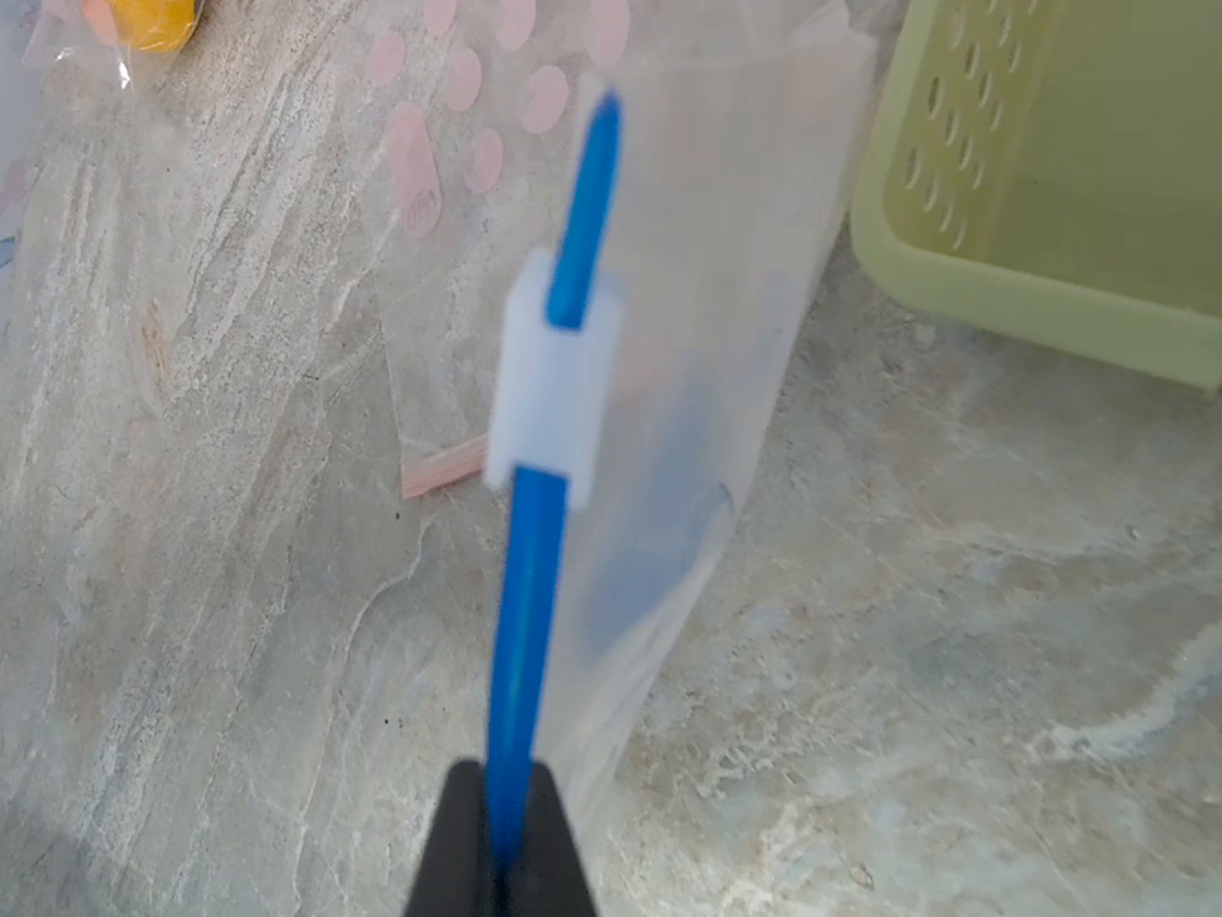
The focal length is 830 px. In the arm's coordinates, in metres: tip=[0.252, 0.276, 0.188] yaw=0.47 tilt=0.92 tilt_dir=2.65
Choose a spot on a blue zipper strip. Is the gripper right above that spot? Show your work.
Blue zipper strip: at (524, 596)
Spot straight below the gripper: (889, 668)
Error right in the picture ≈ 0.010 m (measured parallel to the ground, though from here the point appears left of the landing spot)
Error up in the picture ≈ 0.023 m
Picture right, in the arm's axes = (cos(yaw), sin(yaw)) = (cos(0.47), sin(0.47)) = (0.892, 0.453)
Picture up, in the arm's axes = (-sin(yaw), cos(yaw)) = (-0.453, 0.892)
Move = error right · picture right + error up · picture up = 0.010 · (0.892, 0.453) + 0.023 · (-0.453, 0.892) = (-0.001, 0.025) m
Goal = tip + move = (0.252, 0.276) + (-0.001, 0.025) = (0.251, 0.301) m
Distance to move = √((-0.001)² + 0.025²) = 0.025 m
Lined up (within 0.02 m)? 0.025 ≥ 0.02, so no
